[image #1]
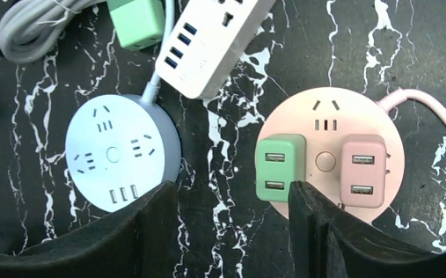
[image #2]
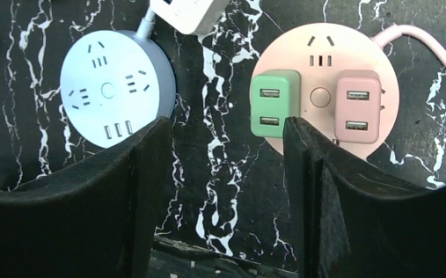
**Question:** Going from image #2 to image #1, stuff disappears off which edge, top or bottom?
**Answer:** Bottom.

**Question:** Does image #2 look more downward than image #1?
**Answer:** Yes.

